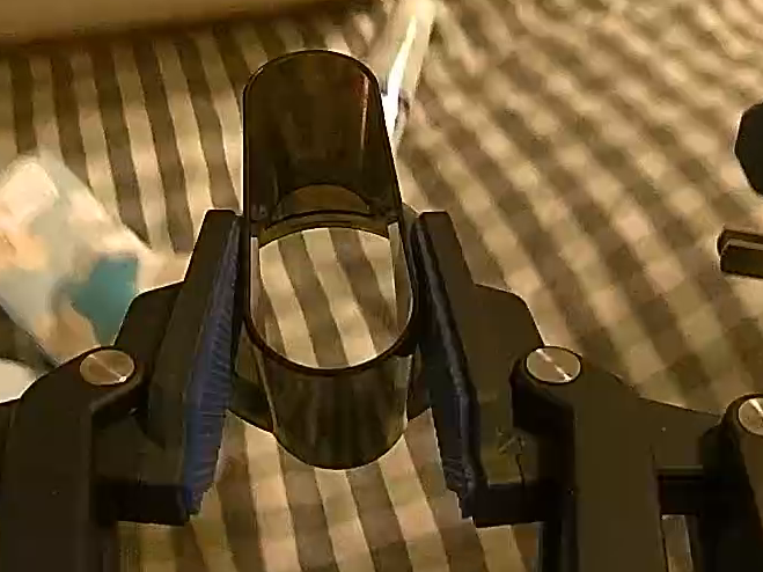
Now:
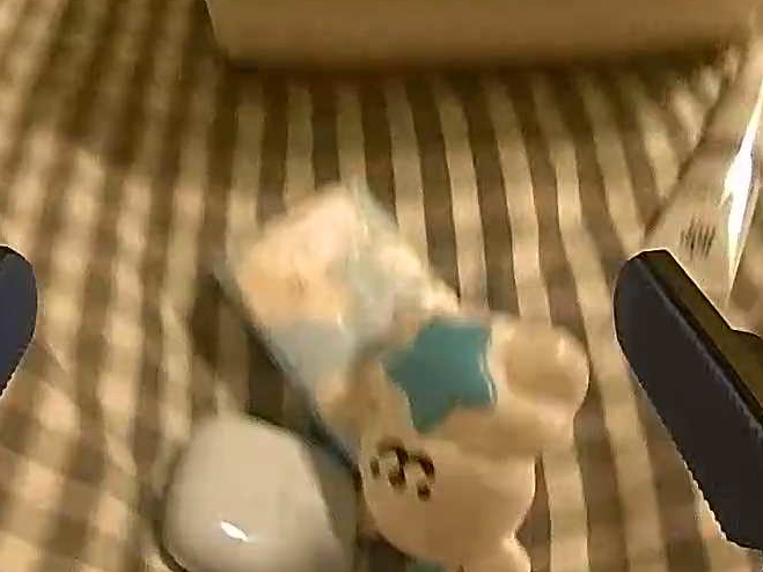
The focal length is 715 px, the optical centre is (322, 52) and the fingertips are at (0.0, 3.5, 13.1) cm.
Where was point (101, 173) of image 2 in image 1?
out of view
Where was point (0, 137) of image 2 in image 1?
out of view
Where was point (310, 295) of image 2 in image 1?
[17, 250]
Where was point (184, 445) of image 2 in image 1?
out of view
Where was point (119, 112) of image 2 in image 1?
out of view
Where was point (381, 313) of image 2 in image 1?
[67, 257]
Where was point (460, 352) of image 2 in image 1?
[118, 281]
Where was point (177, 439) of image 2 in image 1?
out of view
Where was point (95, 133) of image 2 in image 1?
out of view
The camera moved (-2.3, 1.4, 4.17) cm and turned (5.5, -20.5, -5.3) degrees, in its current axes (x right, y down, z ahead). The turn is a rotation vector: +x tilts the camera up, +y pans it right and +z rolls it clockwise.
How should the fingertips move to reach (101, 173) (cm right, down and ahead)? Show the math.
In image 1: out of view, so can't triangulate
Depth by eye ≈ 22.9 cm
Right of the camera ≈ -7.4 cm
Down from the camera ≈ 4.0 cm
Offset = (right, down, depth) − fingertips = (-7.4, 4.0, 22.9) − (0.0, 3.5, 13.1) = (-7.4, 0.5, 9.8) cm
Between the fingers? no
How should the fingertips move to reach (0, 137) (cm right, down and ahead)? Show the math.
In image 1: out of view, so can't triangulate
Depth by eye ≈ 22.6 cm
Right of the camera ≈ -11.0 cm
Down from the camera ≈ 2.9 cm
Offset = (right, down, depth) − fingertips = (-11.0, 2.9, 22.6) − (0.0, 3.5, 13.1) = (-11.0, -0.6, 9.5) cm
Between the fingers? no
